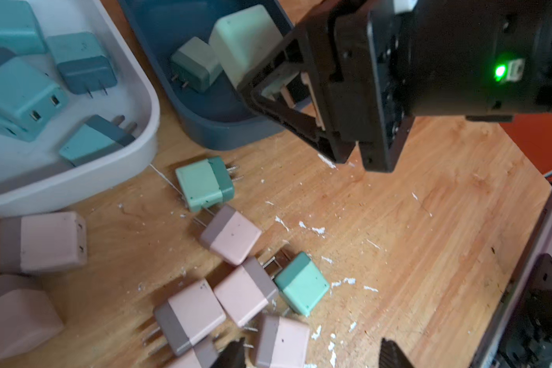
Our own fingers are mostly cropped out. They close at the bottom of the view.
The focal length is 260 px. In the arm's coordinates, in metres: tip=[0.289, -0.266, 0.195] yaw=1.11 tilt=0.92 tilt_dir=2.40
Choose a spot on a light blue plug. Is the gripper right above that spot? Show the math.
Light blue plug: at (99, 137)
Spot straight below the gripper: (245, 335)
Error right in the image ≈ -0.145 m
Error up in the image ≈ 0.152 m
Image right, in the arm's axes = (cos(yaw), sin(yaw)) = (cos(1.11), sin(1.11)) = (0.445, 0.896)
Image up, in the arm's axes = (-sin(yaw), cos(yaw)) = (-0.896, 0.445)
Move = error right · image right + error up · image up = -0.145 · (0.445, 0.896) + 0.152 · (-0.896, 0.445) = (-0.201, -0.062) m
New position = tip + move = (0.289, -0.266) + (-0.201, -0.062) = (0.088, -0.328) m
Length of the move = √((-0.201)² + (-0.062)²) = 0.210 m
Lined up (within 0.02 m)? 0.210 ≥ 0.02, so no
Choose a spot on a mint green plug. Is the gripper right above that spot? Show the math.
Mint green plug: at (303, 285)
Spot straight below the gripper: (245, 335)
Error right in the image ≈ 0.049 m
Error up in the image ≈ 0.041 m
Image right, in the arm's axes = (cos(yaw), sin(yaw)) = (cos(1.11), sin(1.11)) = (0.445, 0.896)
Image up, in the arm's axes = (-sin(yaw), cos(yaw)) = (-0.896, 0.445)
Move = error right · image right + error up · image up = 0.049 · (0.445, 0.896) + 0.041 · (-0.896, 0.445) = (-0.015, 0.062) m
New position = tip + move = (0.289, -0.266) + (-0.015, 0.062) = (0.274, -0.204) m
Length of the move = √((-0.015)² + 0.062²) = 0.064 m
Lined up (within 0.02 m)? 0.064 ≥ 0.02, so no
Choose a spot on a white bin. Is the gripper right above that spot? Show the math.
White bin: at (3, 161)
Spot straight below the gripper: (245, 335)
Error right in the image ≈ -0.217 m
Error up in the image ≈ 0.130 m
Image right, in the arm's axes = (cos(yaw), sin(yaw)) = (cos(1.11), sin(1.11)) = (0.445, 0.896)
Image up, in the arm's axes = (-sin(yaw), cos(yaw)) = (-0.896, 0.445)
Move = error right · image right + error up · image up = -0.217 · (0.445, 0.896) + 0.130 · (-0.896, 0.445) = (-0.213, -0.137) m
New position = tip + move = (0.289, -0.266) + (-0.213, -0.137) = (0.076, -0.403) m
Length of the move = √((-0.213)² + (-0.137)²) = 0.253 m
Lined up (within 0.02 m)? 0.253 ≥ 0.02, so no
